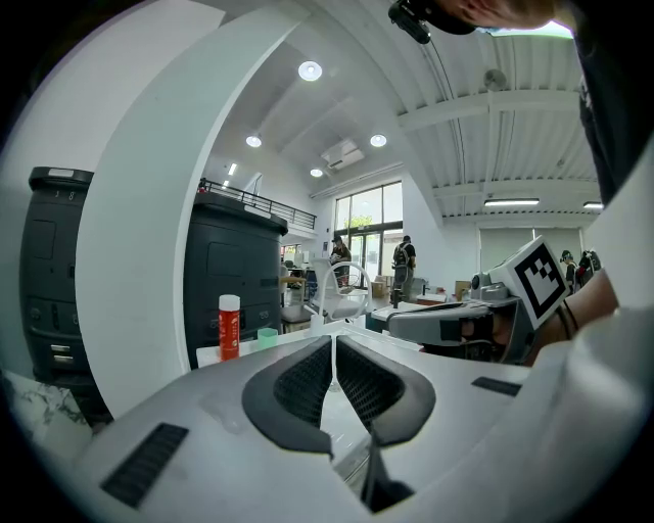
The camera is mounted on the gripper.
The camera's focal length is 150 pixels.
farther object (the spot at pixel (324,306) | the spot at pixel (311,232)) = The spot at pixel (311,232).
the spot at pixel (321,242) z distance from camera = 7.09 meters.
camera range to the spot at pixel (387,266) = 5.37 meters.
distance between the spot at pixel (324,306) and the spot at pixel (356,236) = 5.31 meters.
